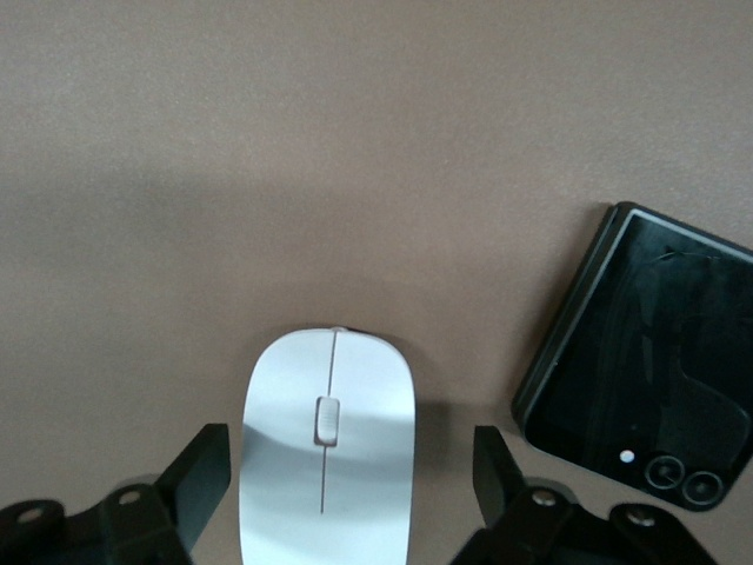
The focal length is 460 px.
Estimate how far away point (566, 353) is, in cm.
14.2
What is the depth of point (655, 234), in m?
0.132
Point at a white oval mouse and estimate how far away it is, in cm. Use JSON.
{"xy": [331, 400], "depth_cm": 14.1}
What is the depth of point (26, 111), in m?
0.153
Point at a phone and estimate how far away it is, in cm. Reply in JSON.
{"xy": [637, 389], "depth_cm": 14.2}
